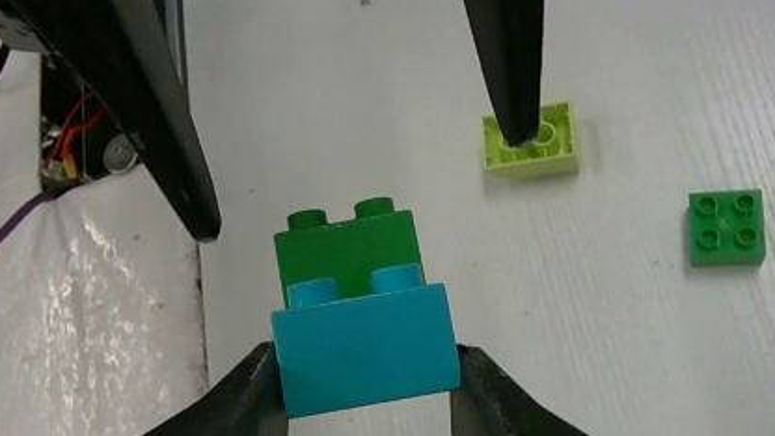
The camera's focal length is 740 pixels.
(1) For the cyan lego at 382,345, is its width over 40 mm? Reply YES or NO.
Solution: NO
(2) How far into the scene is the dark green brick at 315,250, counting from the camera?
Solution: 15.1 cm
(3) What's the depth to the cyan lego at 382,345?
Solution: 13.0 cm
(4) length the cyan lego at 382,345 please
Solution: 3.1 cm
